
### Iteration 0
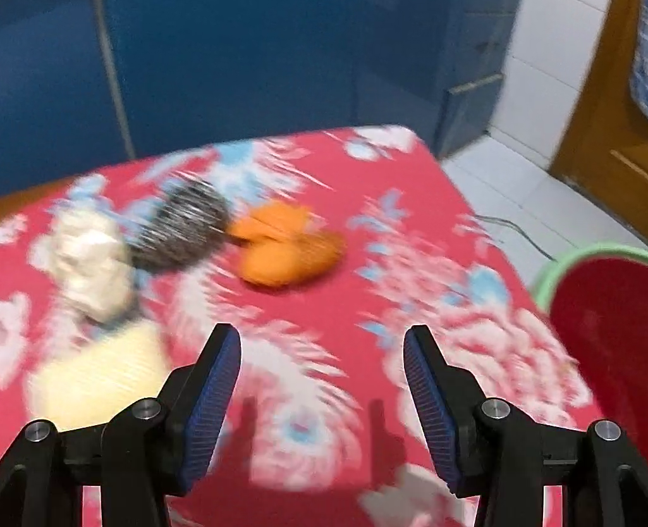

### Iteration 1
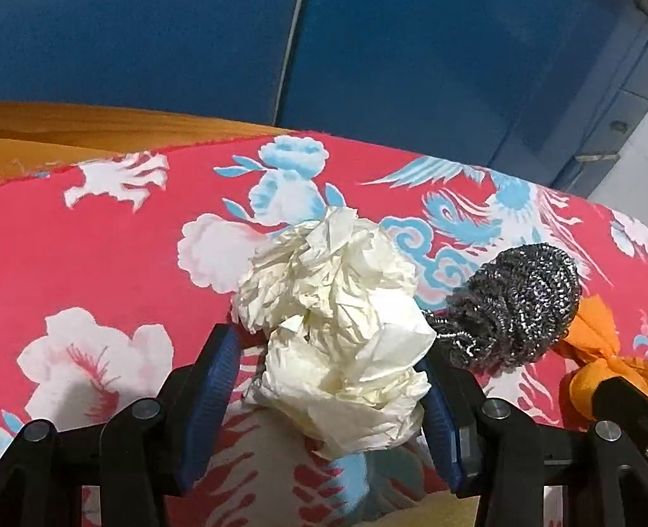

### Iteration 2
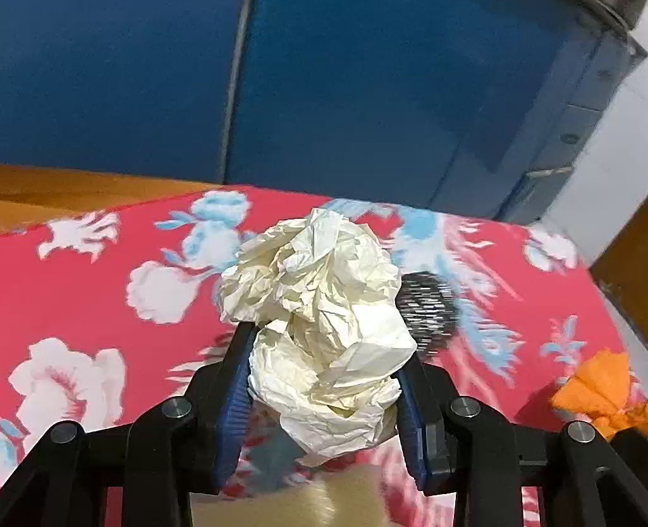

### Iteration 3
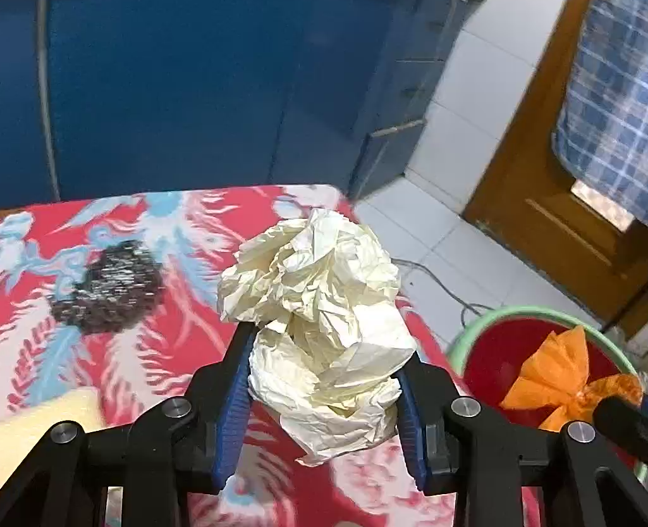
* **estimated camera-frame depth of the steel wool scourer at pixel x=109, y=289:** 197 mm
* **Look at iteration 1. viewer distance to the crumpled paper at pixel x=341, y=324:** 92 mm
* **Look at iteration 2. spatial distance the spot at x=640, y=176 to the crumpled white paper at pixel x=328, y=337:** 1399 mm
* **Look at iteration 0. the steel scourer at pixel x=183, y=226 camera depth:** 214 mm
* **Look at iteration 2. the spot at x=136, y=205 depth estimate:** 215 mm
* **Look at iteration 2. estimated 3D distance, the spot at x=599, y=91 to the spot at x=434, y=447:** 1226 mm
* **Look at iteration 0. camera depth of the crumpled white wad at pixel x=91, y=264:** 180 mm
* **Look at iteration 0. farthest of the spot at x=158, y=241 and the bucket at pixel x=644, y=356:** the bucket at pixel x=644, y=356
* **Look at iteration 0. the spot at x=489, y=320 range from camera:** 219 mm
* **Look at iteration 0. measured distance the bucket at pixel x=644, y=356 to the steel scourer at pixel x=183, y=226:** 480 mm
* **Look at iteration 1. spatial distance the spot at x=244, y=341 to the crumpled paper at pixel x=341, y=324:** 49 mm
